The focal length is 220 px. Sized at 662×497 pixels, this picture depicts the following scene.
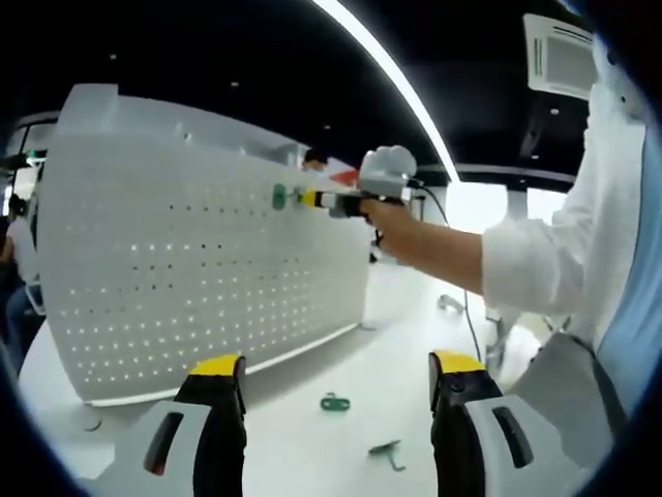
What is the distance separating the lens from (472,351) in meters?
0.43

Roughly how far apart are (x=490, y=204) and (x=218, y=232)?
5508mm

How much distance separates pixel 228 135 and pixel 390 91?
2248mm

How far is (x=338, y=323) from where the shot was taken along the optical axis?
54.5 cm

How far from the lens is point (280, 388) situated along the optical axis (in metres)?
0.31

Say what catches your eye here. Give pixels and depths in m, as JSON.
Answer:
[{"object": "white table", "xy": [392, 342], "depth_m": 0.514}, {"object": "green hook", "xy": [279, 195], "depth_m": 0.361}, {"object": "white pegboard", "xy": [197, 270], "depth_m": 0.264}]

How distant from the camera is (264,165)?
1.074 feet

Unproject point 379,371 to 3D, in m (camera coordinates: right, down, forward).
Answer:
(0.089, 0.233, 0.385)

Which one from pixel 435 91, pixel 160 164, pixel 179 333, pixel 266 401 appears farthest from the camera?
pixel 435 91

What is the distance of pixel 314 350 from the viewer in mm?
456

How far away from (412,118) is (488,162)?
2208mm

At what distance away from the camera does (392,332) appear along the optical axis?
0.57 meters

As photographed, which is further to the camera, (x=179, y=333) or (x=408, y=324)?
(x=408, y=324)

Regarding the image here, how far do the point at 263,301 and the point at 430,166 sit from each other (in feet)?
16.97

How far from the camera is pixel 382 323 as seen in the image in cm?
63.7

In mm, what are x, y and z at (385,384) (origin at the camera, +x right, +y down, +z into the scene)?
(92, 237, 340)

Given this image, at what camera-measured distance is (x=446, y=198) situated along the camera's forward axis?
475.7 cm

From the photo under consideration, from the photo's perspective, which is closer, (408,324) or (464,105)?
(408,324)
